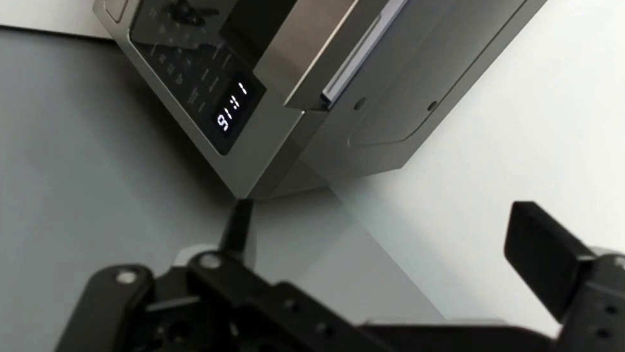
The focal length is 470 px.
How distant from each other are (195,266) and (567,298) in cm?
10.0

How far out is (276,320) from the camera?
0.087 metres

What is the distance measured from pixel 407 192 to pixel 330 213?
0.404ft

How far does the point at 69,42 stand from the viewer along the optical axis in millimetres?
511

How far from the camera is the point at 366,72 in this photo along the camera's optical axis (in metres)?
0.360

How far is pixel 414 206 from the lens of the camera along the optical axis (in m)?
0.660

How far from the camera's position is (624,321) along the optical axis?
0.091m

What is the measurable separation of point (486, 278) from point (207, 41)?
463mm

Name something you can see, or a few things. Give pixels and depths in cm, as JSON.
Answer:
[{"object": "pale strip", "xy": [385, 24], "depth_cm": 32.5}, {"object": "keypad", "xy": [182, 55], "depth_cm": 40.1}]

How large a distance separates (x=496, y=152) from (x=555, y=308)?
492 millimetres

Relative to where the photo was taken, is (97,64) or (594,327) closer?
(594,327)

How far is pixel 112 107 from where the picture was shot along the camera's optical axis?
494 mm

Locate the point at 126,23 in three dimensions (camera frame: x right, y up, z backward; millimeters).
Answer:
(-178, 146, -437)

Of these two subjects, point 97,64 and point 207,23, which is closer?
point 207,23

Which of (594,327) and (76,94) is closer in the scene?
(594,327)

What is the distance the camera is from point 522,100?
0.573 m

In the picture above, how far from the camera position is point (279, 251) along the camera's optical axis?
1.606 feet

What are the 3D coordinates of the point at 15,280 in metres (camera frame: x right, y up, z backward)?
(-0.200, -0.071, -0.309)
